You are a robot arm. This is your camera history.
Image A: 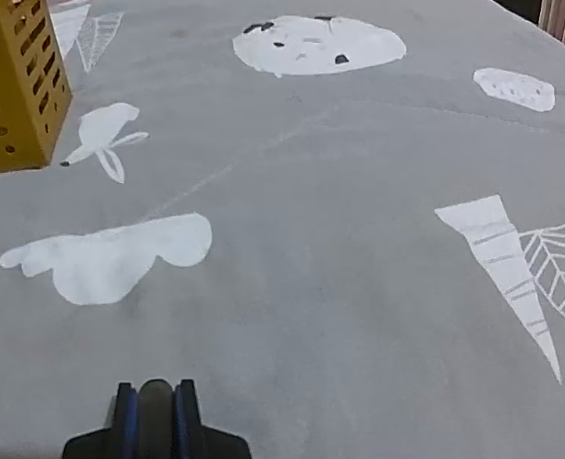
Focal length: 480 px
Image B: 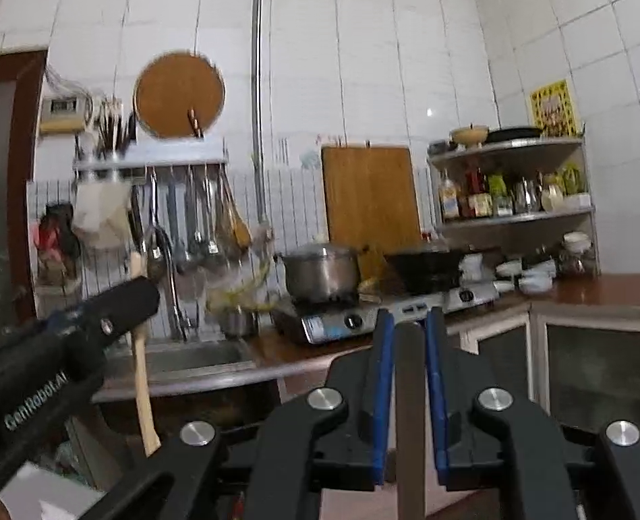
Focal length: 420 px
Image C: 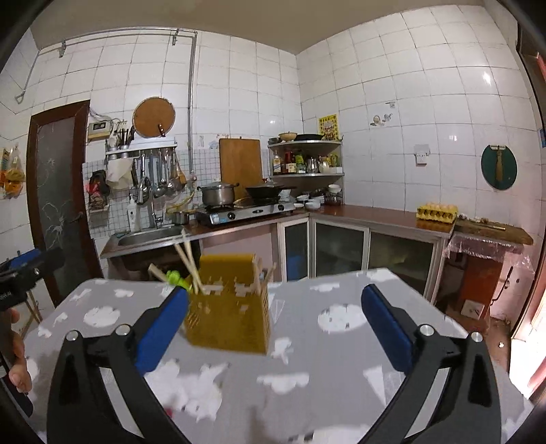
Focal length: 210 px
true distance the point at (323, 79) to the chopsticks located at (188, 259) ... 238.0 cm.
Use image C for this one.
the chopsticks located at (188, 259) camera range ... 38.3 cm.
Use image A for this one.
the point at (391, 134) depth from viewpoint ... 22.1 cm.
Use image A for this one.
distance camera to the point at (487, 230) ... 17.9 cm.
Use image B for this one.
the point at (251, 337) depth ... 137.1 cm.
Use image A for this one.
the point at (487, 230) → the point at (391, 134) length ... 6.7 cm.
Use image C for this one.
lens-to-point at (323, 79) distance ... 189.9 cm.
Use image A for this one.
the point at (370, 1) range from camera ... 35.7 cm.
